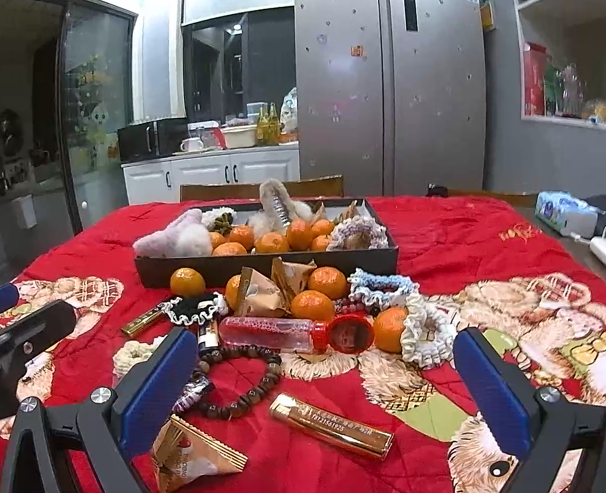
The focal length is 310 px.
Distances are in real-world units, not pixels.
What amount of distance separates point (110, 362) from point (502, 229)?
57.5 cm

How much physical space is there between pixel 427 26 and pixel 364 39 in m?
0.308

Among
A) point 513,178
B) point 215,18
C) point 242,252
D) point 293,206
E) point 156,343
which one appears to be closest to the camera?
point 156,343

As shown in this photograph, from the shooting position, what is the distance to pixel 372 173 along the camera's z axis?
1.340m

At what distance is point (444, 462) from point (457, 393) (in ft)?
0.193

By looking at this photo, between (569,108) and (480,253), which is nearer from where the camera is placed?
(480,253)

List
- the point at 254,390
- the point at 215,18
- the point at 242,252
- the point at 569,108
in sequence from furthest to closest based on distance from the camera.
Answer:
the point at 215,18
the point at 569,108
the point at 242,252
the point at 254,390

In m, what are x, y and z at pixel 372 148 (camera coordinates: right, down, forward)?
(0.309, -0.442, 1.296)

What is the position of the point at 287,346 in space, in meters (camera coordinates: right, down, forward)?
(-0.013, 0.081, 0.238)

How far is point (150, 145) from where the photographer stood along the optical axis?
1792 millimetres

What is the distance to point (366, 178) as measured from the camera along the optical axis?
135.7 cm

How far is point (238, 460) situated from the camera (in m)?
0.143

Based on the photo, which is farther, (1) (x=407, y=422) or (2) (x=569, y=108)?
(2) (x=569, y=108)

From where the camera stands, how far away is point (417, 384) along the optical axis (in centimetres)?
19.1

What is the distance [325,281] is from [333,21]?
1.301 m

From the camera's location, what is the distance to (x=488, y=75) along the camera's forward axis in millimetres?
1115

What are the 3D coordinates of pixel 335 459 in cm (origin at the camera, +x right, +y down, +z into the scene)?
(1.7, 12.4, 14.6)

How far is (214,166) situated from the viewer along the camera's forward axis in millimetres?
1839

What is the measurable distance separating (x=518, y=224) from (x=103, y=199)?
7.718ft

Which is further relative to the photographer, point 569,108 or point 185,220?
point 569,108

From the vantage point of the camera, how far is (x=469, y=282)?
0.310 meters

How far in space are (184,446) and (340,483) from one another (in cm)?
8.6

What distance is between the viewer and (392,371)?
20.8 cm
